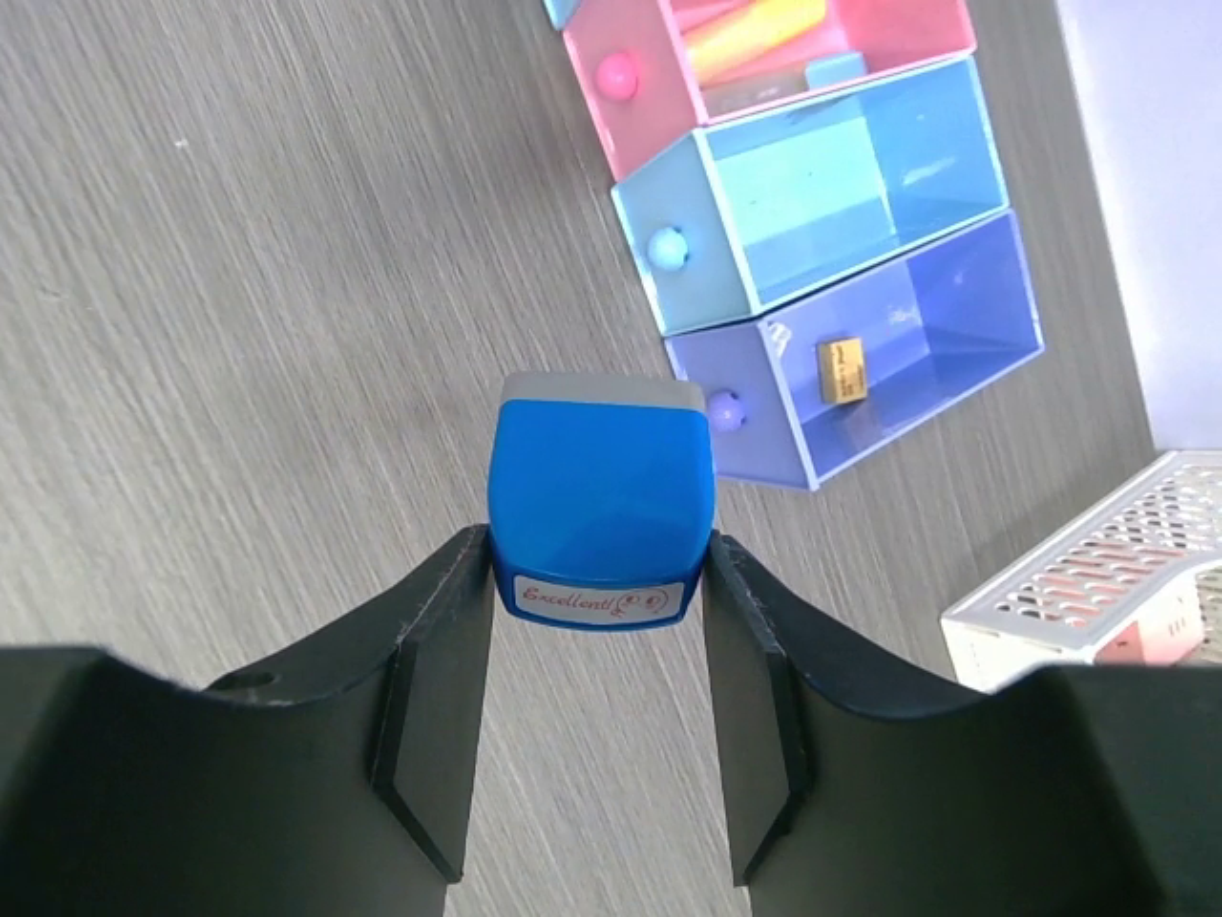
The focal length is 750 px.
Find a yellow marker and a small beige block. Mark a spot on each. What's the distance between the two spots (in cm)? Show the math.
Yellow marker: at (755, 33), depth ~ 35.6 cm
Small beige block: at (835, 369), depth ~ 38.7 cm
Offset in the image plane ~ 16.5 cm
Depth offset = 38.7 - 35.6 = 3.1 cm
Total distance = sqrt(offset in the image plane**2 + depth offset**2) = sqrt(16.5**2 + 3.1**2) = 16.8 cm
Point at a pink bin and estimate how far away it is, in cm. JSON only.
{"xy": [615, 50], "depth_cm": 30.9}
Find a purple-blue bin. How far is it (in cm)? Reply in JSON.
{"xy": [743, 394], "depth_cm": 32.1}
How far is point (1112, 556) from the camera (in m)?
0.440
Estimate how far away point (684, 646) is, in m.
0.370
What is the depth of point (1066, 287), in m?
0.490
